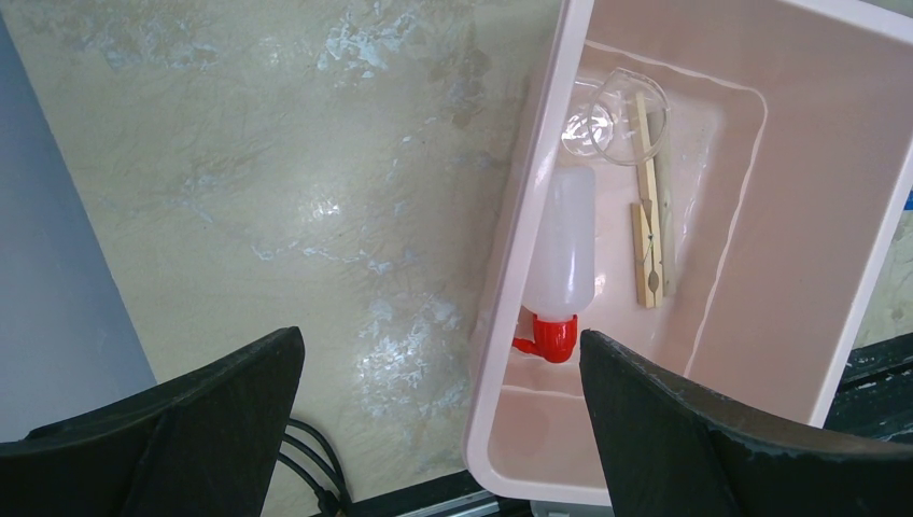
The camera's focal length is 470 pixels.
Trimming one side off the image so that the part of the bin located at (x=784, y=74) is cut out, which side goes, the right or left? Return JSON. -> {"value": "right"}
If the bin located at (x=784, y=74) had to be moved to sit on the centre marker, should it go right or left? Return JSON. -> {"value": "left"}
